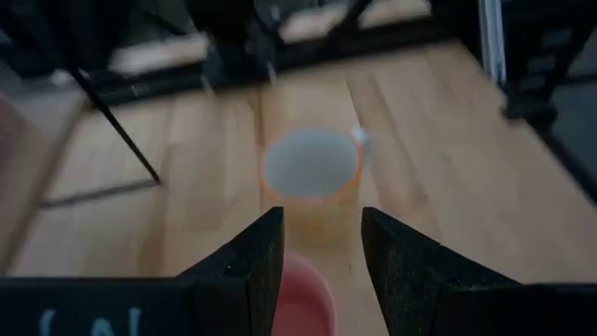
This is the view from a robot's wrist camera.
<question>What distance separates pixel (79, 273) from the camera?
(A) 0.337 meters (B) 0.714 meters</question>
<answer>A</answer>
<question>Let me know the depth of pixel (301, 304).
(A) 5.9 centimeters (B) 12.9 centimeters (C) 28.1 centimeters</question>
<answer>C</answer>
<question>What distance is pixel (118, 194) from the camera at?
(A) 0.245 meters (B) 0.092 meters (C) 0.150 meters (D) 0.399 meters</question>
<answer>D</answer>
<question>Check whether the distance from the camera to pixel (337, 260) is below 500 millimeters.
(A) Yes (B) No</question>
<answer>A</answer>
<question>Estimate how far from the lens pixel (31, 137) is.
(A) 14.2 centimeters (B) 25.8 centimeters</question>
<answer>B</answer>
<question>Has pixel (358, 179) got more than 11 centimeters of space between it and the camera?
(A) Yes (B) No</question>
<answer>A</answer>
